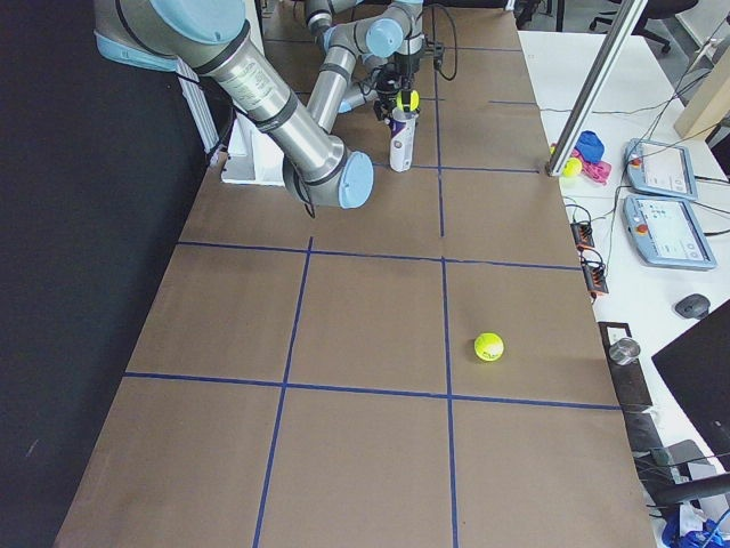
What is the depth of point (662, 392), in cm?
111.1
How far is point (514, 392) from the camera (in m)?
1.012
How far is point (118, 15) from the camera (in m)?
0.609
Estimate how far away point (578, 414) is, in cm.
97.9
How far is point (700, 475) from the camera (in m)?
0.974
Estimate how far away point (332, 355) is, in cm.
106.4
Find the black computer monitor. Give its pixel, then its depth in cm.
(696, 365), 88.4 cm
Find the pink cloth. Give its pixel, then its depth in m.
(600, 171), 1.573 m
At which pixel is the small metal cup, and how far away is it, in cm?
(623, 351), 107.9 cm
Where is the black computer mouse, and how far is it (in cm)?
(692, 306), 123.3 cm
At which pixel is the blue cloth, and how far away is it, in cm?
(589, 144), 167.1 cm
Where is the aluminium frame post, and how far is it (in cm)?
(622, 25), 102.9 cm
